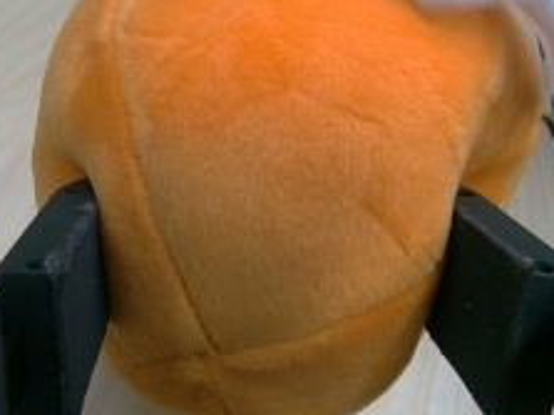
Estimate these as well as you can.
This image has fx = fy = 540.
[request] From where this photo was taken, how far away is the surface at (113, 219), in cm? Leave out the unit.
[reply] 8.2
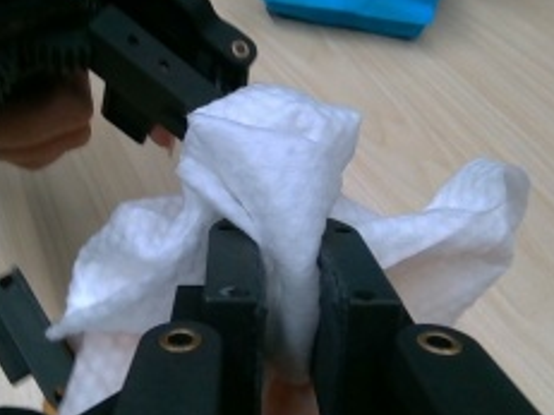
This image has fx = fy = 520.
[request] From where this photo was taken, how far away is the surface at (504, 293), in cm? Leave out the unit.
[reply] 24.3
